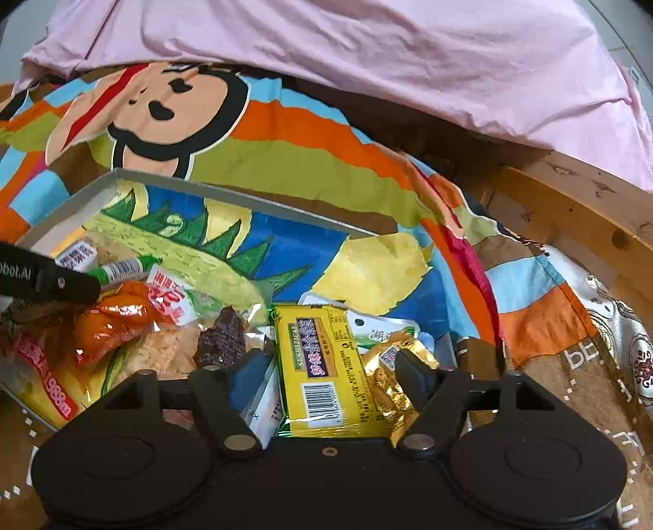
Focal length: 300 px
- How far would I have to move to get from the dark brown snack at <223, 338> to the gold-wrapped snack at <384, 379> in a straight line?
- 10.2 cm
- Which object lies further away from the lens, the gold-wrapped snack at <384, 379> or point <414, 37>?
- point <414, 37>
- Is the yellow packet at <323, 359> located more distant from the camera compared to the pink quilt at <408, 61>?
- no
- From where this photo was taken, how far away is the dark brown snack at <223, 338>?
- 16.7 cm
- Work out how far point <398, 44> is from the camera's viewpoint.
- 38.6 cm
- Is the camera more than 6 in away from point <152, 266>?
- yes
